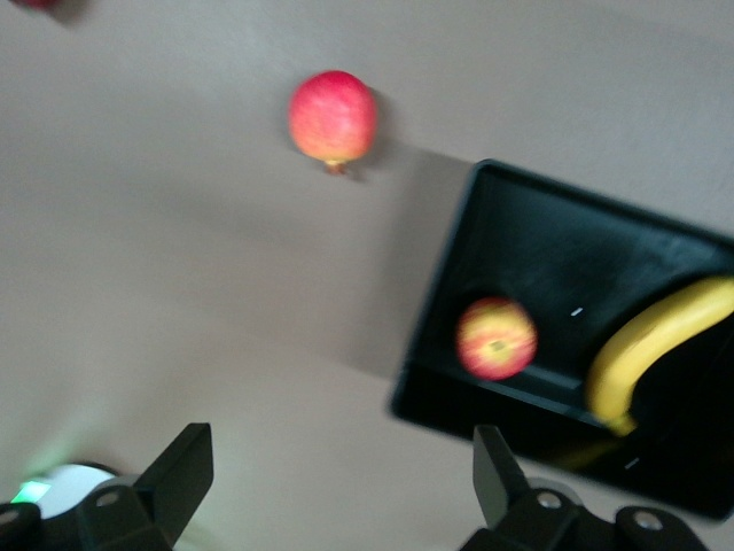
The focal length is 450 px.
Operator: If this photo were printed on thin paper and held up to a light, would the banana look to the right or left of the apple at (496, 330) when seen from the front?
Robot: right
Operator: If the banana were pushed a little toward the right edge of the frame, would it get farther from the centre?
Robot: yes
